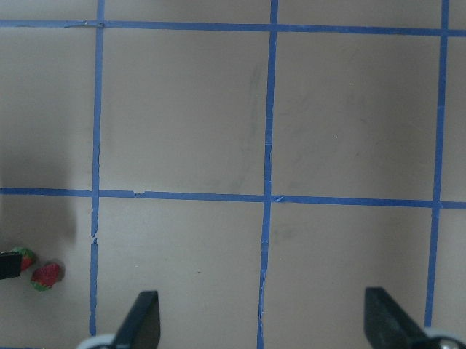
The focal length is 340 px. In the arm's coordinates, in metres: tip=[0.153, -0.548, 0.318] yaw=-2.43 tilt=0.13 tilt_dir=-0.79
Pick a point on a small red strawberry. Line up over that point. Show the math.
Small red strawberry: pixel (44, 278)
Where the gripper would land: (247, 221)
Error right in the picture ≈ -0.280 m
Error up in the picture ≈ -0.069 m
Picture right, in the arm's axes = (cos(yaw), sin(yaw)) = (cos(-2.43), sin(-2.43)) = (-0.757, -0.653)
Picture up, in the arm's axes = (-sin(yaw), cos(yaw)) = (0.653, -0.757)
Move = error right * picture right + error up * picture up = -0.280 * (-0.757, -0.653) + (-0.069) * (0.653, -0.757) = (0.167, 0.235) m
Target = tip + move = (0.153, -0.548) + (0.167, 0.235) = (0.320, -0.313) m
Length of the move = sqrt(0.167^2 + 0.235^2) = 0.288 m
Lined up already (within 0.02 m)? 0.288 >= 0.02, so no
